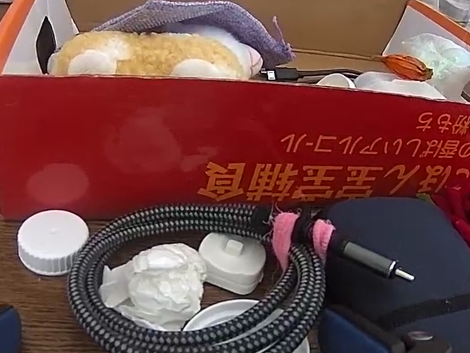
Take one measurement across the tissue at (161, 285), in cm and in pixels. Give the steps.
Actual span ≈ 3.5 cm
Edges: (103, 275), (202, 292)
Span in pixels = √((202 − 103)² + (292 − 275)²) = 100 px
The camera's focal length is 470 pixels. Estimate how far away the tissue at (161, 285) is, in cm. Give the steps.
Distance from the camera = focal length × actual span ÷ span in pixels = 470 × 3.5 ÷ 100 = 16.4 cm
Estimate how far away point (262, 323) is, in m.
0.133
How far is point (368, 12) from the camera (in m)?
0.378
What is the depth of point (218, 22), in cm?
25.8
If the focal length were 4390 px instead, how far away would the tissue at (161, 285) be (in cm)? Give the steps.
Distance from the camera = focal length × actual span ÷ span in pixels = 4390 × 3.5 ÷ 100 = 153.7 cm
